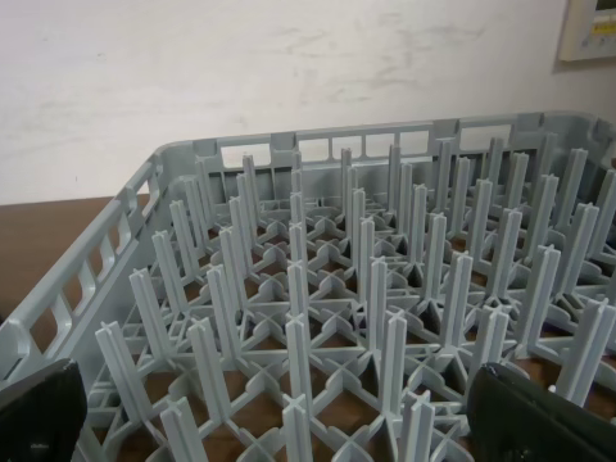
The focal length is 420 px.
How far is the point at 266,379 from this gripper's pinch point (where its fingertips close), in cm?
21.3

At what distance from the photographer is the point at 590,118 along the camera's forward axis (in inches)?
18.63

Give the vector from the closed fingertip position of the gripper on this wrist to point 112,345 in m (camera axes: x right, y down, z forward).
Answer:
(-0.108, 0.033, 0.143)

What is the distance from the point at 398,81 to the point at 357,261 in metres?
0.300

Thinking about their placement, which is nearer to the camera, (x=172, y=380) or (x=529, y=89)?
(x=172, y=380)

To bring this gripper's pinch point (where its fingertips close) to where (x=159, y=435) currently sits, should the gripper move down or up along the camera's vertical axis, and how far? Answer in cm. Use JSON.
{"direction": "down", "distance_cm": 9.4}

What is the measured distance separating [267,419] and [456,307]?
0.490ft

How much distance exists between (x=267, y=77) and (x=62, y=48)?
0.277 m

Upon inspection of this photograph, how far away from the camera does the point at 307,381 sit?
0.252 m

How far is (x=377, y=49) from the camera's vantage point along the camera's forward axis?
1.817 feet

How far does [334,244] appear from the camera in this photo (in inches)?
18.67

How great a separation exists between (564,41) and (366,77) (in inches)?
9.90

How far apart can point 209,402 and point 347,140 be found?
389 millimetres

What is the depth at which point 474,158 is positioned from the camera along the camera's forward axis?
1.685 ft

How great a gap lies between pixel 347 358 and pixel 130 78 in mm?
473

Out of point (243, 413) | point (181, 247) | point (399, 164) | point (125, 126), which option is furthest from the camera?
point (125, 126)

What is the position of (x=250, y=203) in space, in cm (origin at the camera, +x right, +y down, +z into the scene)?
(-6.7, -3.2, 48.2)

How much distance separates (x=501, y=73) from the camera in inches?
22.75

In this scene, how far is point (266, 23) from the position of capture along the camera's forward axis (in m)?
0.530

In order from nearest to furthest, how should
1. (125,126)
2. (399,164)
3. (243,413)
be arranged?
(243,413)
(399,164)
(125,126)

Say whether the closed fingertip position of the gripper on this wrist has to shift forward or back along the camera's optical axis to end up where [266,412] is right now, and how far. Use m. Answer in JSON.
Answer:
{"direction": "forward", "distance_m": 0.186}

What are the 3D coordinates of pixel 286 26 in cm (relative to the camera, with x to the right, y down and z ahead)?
(-2.8, -26.4, 53.4)

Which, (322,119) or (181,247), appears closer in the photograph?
(181,247)

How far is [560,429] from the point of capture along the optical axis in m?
0.070

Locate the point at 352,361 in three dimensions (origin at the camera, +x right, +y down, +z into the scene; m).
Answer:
(0.031, 0.094, 0.305)

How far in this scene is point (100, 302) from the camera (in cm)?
30.6

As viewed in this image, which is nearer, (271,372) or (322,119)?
(271,372)
